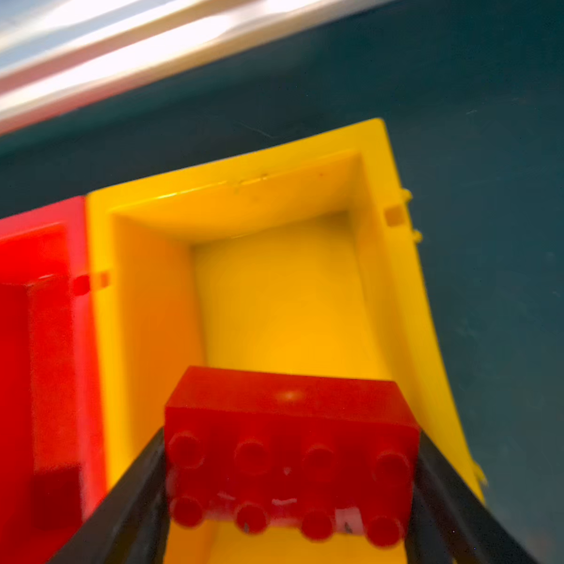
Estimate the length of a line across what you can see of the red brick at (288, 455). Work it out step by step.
True size ≈ 5.3 cm
Opposite edges: (165, 445), (414, 466)
Apparent size = sqrt((414 - 165)^2 + (466 - 445)^2) = 250 px
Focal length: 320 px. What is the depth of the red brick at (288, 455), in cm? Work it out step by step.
Depth = focal length * true size / apparent size = 320 * 5.3 / 250 = 6.8 cm
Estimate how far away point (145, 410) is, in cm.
11.8
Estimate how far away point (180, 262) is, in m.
0.172
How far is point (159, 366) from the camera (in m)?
0.133
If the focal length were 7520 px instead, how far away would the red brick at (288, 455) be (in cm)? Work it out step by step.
Depth = focal length * true size / apparent size = 7520 * 5.3 / 250 = 159.4 cm
